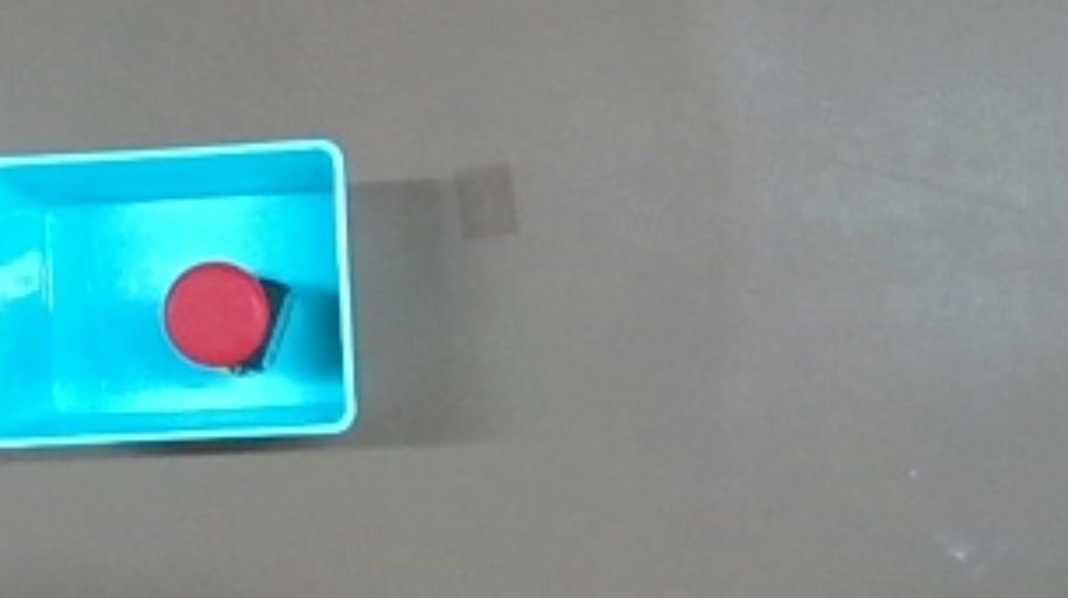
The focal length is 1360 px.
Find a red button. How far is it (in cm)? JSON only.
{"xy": [218, 302], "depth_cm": 49.2}
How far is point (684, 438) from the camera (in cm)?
56.4
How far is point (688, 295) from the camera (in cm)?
56.2
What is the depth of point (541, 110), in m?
0.561
